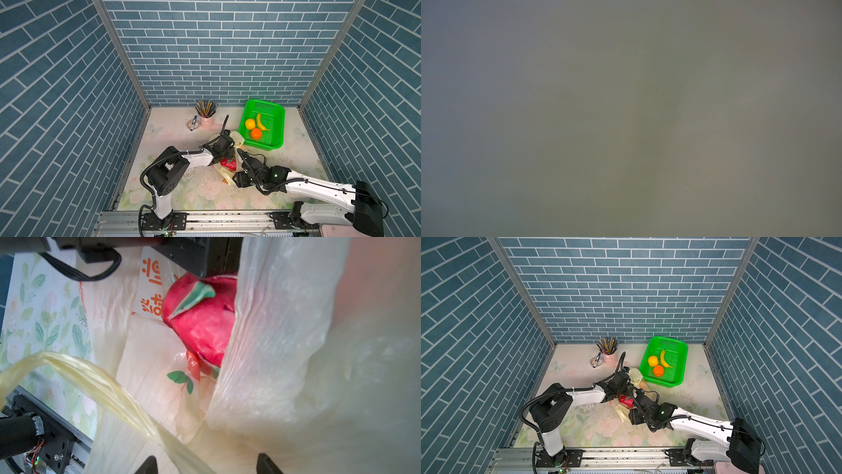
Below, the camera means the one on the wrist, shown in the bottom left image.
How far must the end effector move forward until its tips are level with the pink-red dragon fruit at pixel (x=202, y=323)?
4.8 centimeters
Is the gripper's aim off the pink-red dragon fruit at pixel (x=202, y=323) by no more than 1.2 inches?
no
